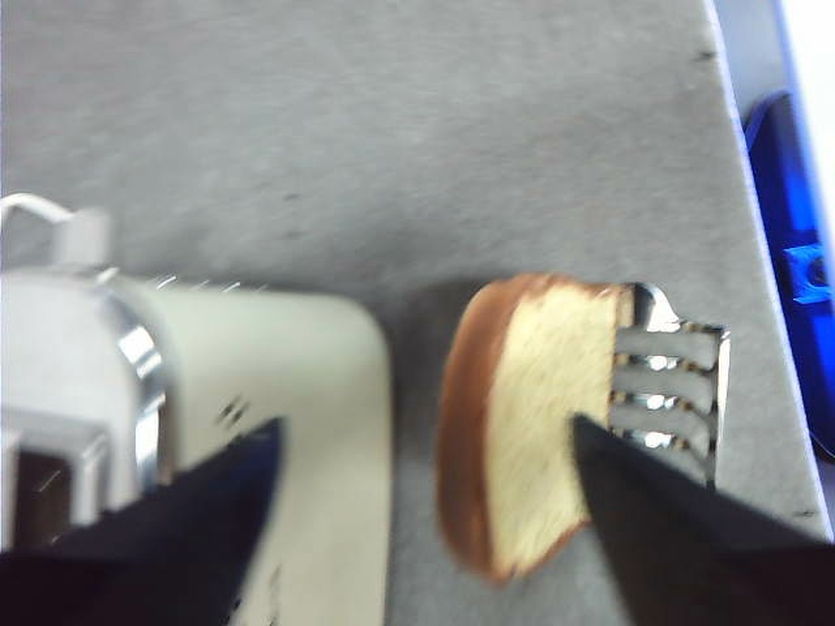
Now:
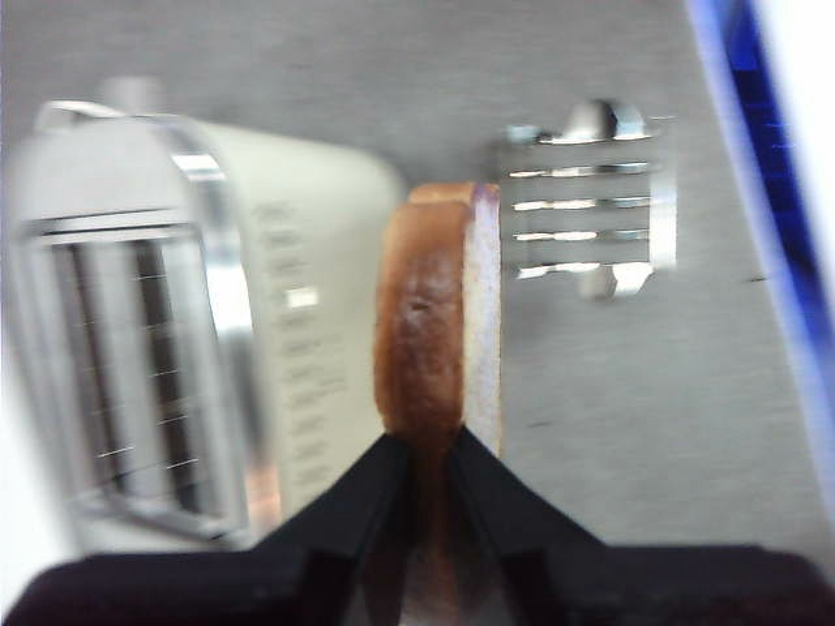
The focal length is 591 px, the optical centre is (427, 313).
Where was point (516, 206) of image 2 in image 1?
hidden
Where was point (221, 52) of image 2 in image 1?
[191, 172]
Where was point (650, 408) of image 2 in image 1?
out of view
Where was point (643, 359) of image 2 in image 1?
hidden
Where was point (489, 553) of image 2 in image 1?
on the gripper
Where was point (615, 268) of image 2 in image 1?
hidden
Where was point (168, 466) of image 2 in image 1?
out of view
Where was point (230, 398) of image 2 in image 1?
out of view
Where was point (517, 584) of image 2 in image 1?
on the gripper
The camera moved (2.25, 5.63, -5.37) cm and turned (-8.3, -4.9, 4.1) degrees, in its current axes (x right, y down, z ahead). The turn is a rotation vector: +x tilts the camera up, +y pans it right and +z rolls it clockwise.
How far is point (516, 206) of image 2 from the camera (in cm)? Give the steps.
Same point in image 1: hidden, so can't triangulate
Depth by eye ≈ 37.5 cm
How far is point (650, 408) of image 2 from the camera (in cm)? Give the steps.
Same point in image 1: out of view, so can't triangulate
Depth by eye ≈ 35.6 cm
